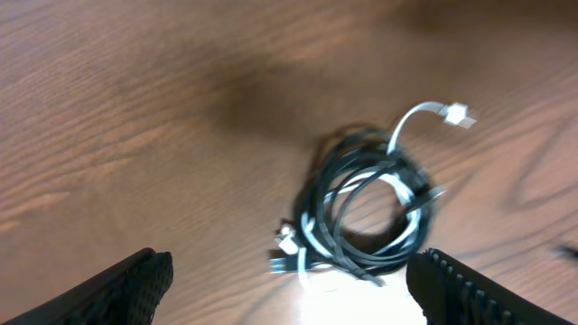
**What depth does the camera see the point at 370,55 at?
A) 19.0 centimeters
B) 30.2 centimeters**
B

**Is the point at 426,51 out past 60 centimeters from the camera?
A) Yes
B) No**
B

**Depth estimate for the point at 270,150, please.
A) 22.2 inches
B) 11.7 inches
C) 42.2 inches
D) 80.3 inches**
B

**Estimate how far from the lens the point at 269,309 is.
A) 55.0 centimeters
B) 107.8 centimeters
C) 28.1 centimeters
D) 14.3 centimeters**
C

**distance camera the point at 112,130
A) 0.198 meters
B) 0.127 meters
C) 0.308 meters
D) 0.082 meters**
C

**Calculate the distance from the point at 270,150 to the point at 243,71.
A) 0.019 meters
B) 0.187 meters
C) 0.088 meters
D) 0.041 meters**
C

